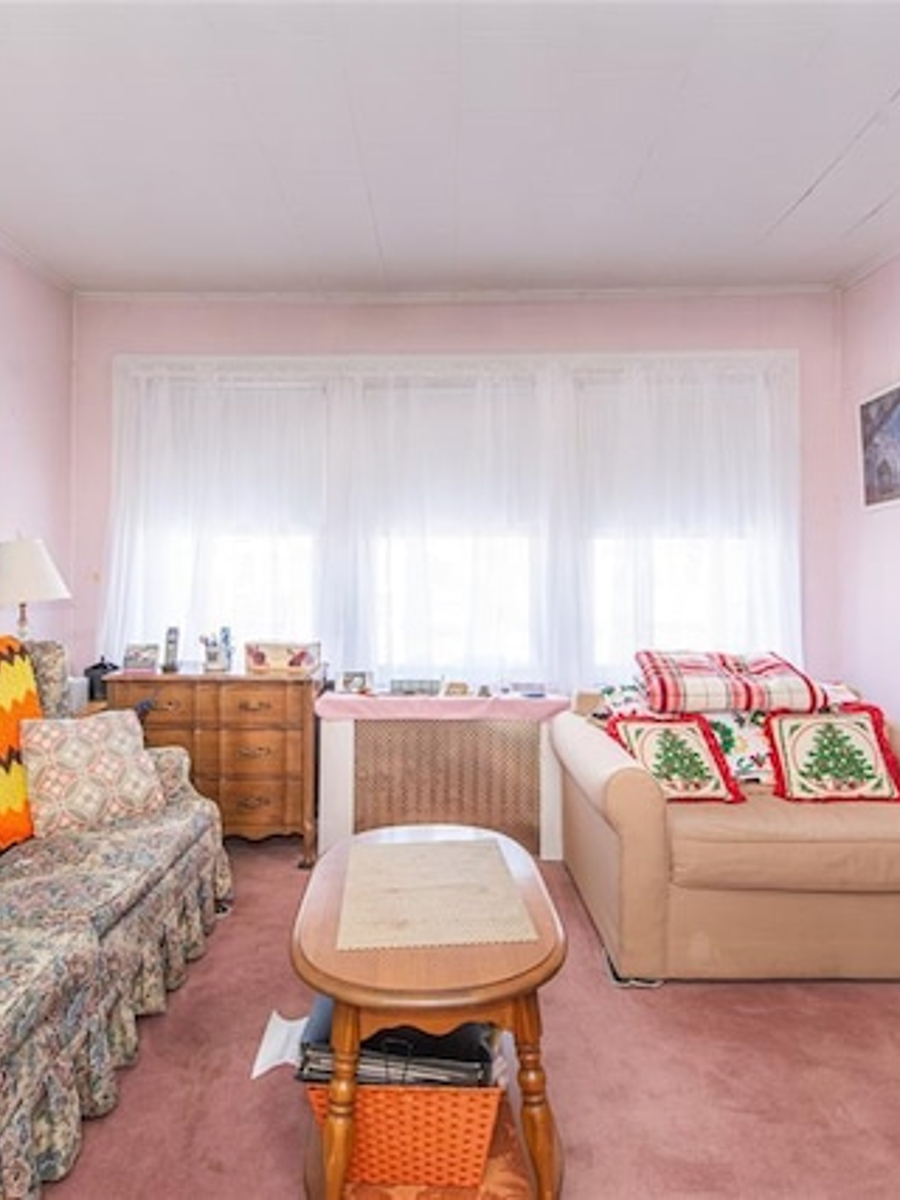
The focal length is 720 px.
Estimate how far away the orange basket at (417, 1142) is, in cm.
141.1
